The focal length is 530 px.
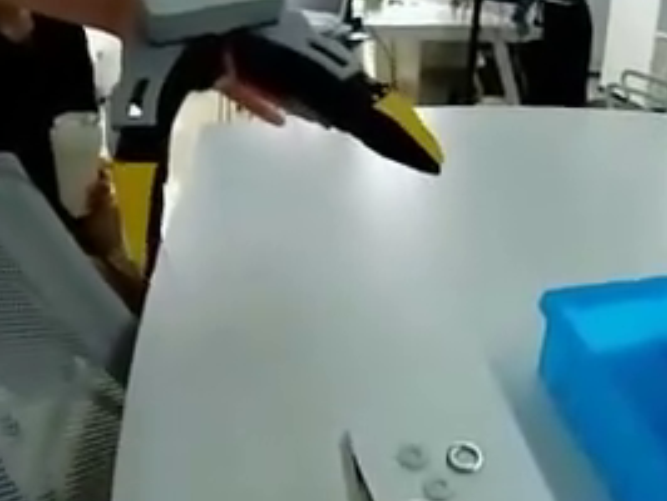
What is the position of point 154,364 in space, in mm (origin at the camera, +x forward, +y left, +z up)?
(331, 121, -72)

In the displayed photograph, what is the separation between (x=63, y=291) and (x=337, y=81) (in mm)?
220

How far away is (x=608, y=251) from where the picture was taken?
1.391ft

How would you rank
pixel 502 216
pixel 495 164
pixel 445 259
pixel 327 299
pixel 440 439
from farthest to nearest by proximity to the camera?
pixel 495 164, pixel 502 216, pixel 445 259, pixel 327 299, pixel 440 439

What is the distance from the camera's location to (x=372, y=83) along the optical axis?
0.906 ft

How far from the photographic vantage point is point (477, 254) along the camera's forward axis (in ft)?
1.408

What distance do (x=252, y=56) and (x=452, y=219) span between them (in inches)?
10.74

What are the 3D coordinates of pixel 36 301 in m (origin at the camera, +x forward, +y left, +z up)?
(0.297, 0.191, -0.027)

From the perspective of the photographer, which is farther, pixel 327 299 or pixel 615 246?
pixel 615 246

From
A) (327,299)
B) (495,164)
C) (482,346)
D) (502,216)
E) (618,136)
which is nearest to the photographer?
(482,346)

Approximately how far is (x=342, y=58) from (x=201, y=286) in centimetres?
21.3

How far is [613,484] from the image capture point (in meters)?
0.213

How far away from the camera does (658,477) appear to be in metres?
0.175

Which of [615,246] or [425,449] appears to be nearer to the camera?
[425,449]

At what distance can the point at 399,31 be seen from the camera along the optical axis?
2.216 meters

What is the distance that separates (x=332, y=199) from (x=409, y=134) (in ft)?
0.912

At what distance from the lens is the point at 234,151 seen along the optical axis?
2.281 ft

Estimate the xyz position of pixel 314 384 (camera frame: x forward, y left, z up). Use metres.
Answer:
(0.309, 0.013, -0.079)

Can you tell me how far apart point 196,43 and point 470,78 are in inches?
80.54

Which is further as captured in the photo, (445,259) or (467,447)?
(445,259)

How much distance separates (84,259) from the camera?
34.9 centimetres

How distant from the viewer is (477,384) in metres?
0.298

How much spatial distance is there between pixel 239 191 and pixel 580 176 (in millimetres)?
394
